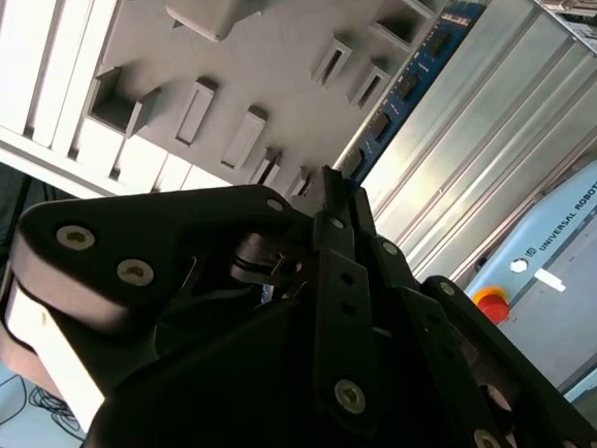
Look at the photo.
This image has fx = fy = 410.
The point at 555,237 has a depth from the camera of 14.7 in.
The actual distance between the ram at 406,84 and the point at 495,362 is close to 4.2 in.
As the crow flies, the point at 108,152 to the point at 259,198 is 12.5 in.
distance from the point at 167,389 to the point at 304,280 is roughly 1.9 in
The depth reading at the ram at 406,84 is 6.3 in.
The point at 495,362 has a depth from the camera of 4.0 in.
